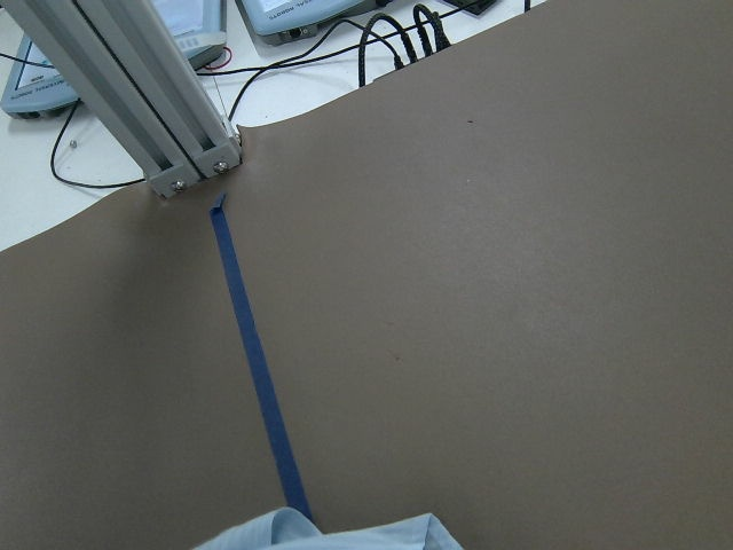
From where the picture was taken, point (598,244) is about 29.4 cm away.
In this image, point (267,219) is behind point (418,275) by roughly 4.8 cm.
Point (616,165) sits 31.7 cm from the camera.
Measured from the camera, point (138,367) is 32.3 cm away.
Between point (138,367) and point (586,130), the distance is 31.6 cm.
